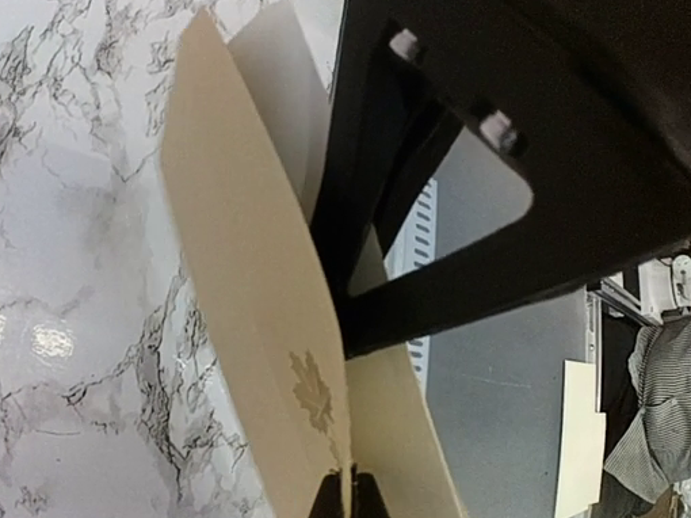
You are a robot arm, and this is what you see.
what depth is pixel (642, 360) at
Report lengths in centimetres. 79.4 centimetres
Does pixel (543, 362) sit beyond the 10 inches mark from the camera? yes
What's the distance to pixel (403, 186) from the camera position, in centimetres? 9.7 centimetres
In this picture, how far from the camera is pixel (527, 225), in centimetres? 5.3 centimetres
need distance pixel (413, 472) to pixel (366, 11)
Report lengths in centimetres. 9.4 centimetres
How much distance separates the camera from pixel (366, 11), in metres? 0.067 metres
